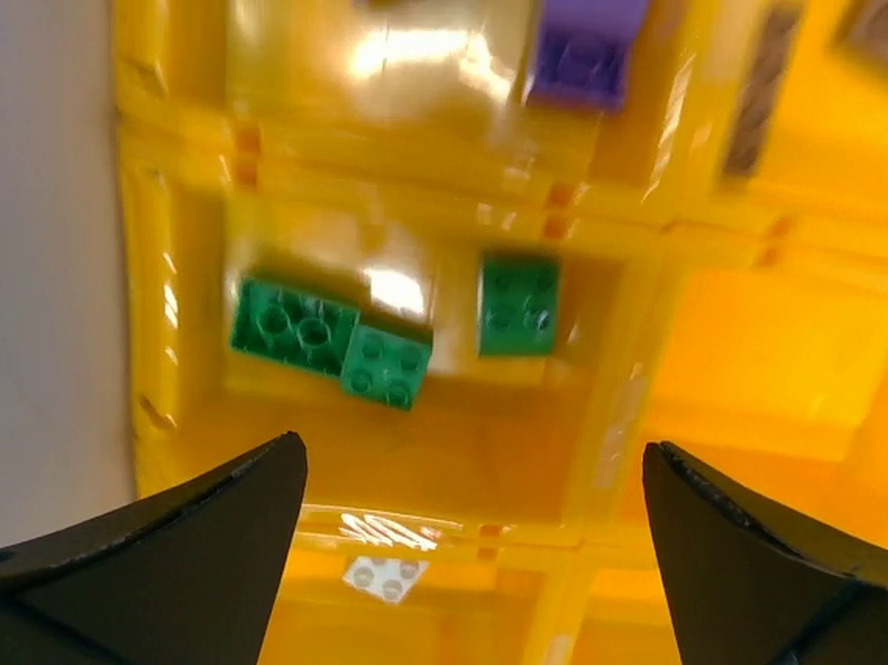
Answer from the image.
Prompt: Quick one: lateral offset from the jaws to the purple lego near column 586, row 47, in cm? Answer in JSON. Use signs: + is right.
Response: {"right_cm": 3.4}

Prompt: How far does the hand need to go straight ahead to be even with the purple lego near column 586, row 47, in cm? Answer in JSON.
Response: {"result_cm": 13.3}

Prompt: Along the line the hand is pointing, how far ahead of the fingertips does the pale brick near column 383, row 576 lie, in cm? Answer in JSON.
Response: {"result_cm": 3.2}

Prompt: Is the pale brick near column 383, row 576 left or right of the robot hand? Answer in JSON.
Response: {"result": "left"}

